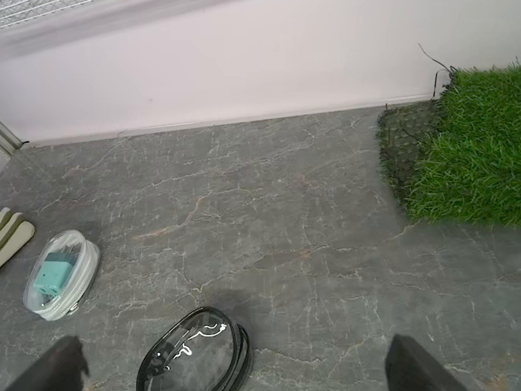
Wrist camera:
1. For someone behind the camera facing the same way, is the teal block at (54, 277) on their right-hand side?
no
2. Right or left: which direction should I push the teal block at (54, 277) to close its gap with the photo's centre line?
right
